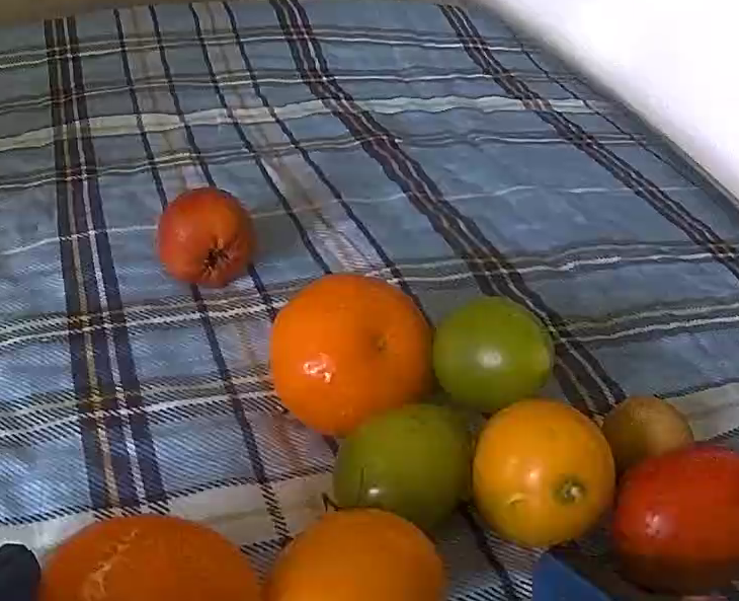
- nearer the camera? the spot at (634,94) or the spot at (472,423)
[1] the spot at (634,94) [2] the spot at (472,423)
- [2]
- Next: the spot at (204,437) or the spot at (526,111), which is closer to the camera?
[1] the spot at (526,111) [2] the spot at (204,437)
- [2]
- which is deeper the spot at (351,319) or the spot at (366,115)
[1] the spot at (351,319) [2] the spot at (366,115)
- [2]
